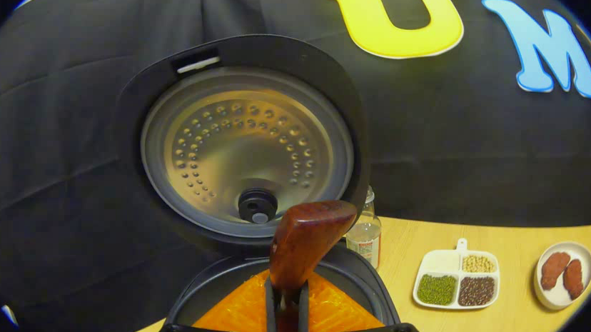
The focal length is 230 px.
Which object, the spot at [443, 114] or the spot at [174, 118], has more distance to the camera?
The spot at [443, 114].
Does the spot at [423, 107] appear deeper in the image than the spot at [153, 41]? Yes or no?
No.
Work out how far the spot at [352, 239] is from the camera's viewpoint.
~34.8 cm.
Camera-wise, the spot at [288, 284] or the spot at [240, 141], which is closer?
The spot at [288, 284].
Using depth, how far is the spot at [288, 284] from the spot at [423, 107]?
~50.7 cm.
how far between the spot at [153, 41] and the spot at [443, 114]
~106.6 cm.
